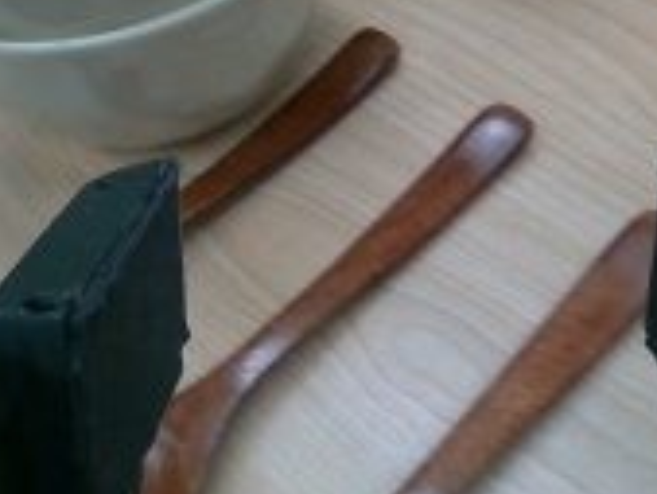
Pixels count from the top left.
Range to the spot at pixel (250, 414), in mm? about 194mm
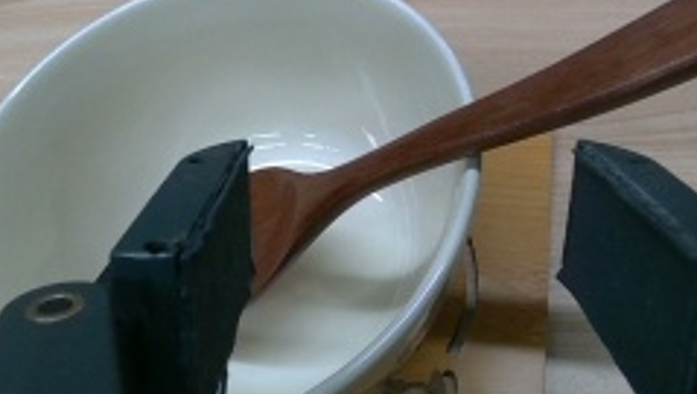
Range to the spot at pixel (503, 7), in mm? about 235mm
